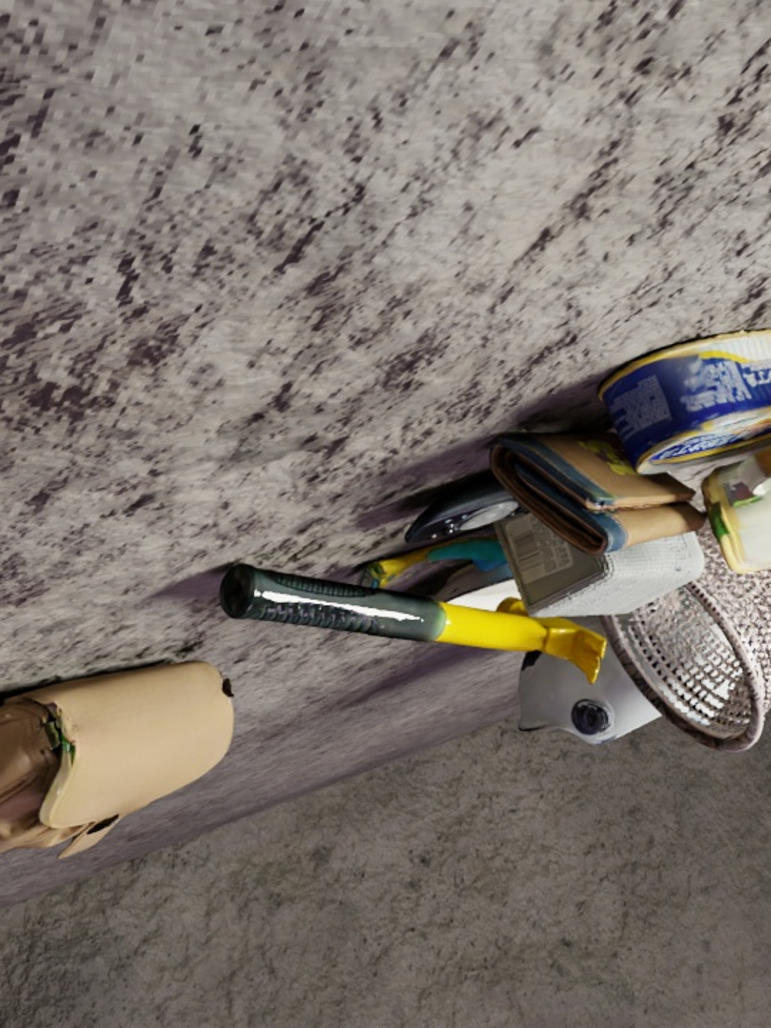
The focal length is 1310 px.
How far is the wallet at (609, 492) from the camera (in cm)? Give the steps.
Edge pixels: (499, 436), (671, 536)
Physical size across the line of sight ≈ 11.2 cm
Size in the image = sqrt((671 - 499)^2 + (536 - 436)^2) = 199 px
Distance = focal length * physical size / size in the image = 1310 * 11.2 / 199 = 73.7 cm
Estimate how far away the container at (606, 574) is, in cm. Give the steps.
Edge pixels: (505, 557), (704, 557)
Physical size across the line of sight ≈ 13.7 cm
Size in the image = 704 - 505 = 199 px
Distance = focal length * physical size / size in the image = 1310 * 13.7 / 199 = 90.2 cm
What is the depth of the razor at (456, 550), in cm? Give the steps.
Edge pixels: (355, 574), (503, 551)
Physical size across the line of sight ≈ 10.3 cm
Size in the image = sqrt((503 - 355)^2 + (574 - 551)^2) = 150 px
Distance = focal length * physical size / size in the image = 1310 * 10.3 / 150 = 90.0 cm
